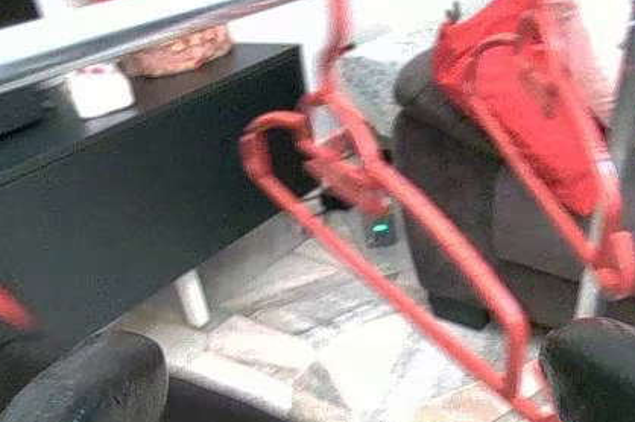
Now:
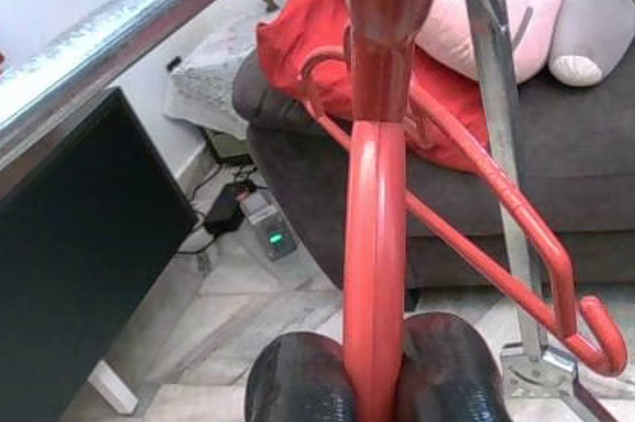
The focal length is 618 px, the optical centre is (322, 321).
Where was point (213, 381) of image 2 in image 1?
[280, 327]
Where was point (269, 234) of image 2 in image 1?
[375, 223]
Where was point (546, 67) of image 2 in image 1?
out of view
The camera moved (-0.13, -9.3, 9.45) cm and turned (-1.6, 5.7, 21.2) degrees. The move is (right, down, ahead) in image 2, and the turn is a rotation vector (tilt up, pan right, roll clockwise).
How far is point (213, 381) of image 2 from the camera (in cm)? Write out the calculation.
Match in image 1: (280, 327)
Lens distortion: small
With the camera's turn undone = (280, 327) rotated by (1.6, -5.7, -21.2) degrees = (221, 336)
Parallax in y = 336 - 381 = -45 px
Pixels from centre = 336 - 321 = 15 px
Depth = (focal length * move down - pixels from centre * move ahead) / parallax = (618 * (-9.3) - 15 * 9.45) / (-45) = (-5747.4 - 141.75) / (-45) = -5889.15 / (-45) = 130.9 cm
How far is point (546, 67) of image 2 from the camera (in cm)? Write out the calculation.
Match in image 1: out of view, so can't triangulate
Depth ≈ 83.1 cm
